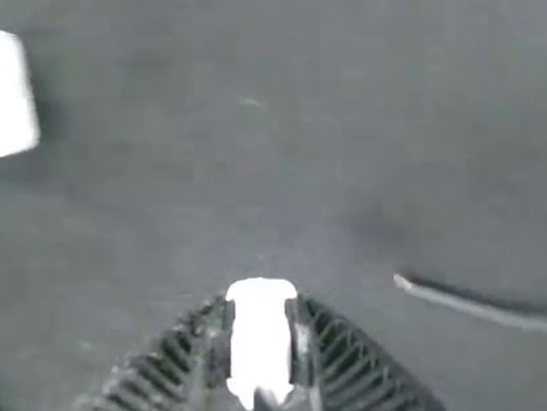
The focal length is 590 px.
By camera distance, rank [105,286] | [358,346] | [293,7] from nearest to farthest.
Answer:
1. [358,346]
2. [293,7]
3. [105,286]

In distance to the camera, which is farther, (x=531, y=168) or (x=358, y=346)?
(x=531, y=168)

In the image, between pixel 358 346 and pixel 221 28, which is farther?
pixel 221 28

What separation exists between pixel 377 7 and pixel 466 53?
2.7cm

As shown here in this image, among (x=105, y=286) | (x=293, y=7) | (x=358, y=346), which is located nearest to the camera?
(x=358, y=346)

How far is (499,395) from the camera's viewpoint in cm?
18.7

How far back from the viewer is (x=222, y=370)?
115 mm

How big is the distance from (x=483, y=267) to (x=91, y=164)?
116mm

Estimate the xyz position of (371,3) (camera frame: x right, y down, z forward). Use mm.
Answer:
(25, -52, 155)

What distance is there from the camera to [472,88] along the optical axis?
0.161 m

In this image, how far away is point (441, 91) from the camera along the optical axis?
161 millimetres

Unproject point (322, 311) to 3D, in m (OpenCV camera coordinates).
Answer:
(0.010, 0.022, 0.121)

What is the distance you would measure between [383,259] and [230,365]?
72 mm

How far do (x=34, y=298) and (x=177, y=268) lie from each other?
4.3 centimetres

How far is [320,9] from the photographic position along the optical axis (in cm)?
15.6

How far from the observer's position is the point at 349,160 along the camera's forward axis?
166 millimetres

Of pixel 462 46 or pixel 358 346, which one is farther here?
pixel 462 46

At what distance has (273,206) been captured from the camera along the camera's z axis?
0.557ft

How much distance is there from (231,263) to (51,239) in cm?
5.1

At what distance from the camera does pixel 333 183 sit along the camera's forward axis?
0.168 metres

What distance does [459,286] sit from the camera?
176mm

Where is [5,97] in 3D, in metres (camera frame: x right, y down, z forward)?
(-0.066, -0.027, 0.152)

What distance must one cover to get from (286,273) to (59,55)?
0.085 metres
